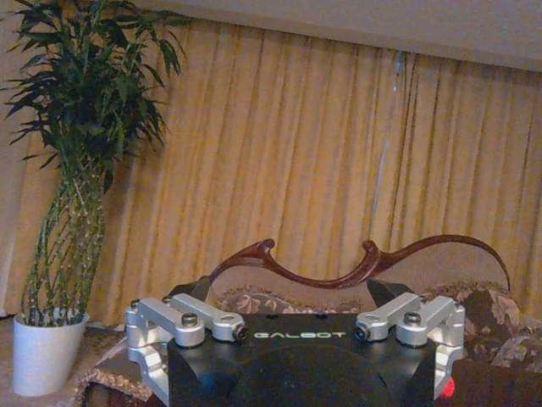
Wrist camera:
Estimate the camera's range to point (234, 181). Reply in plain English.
Measured from the camera, point (234, 181) is 2.36 metres away.
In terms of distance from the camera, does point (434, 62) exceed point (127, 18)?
Yes
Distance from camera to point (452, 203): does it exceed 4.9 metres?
No
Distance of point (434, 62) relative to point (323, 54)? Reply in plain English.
The real-world distance between point (323, 54) and point (434, 62) is approximately 0.81 metres.
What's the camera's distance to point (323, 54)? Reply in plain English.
From the viewpoint of this photo, point (323, 54) is 2.37 metres away.
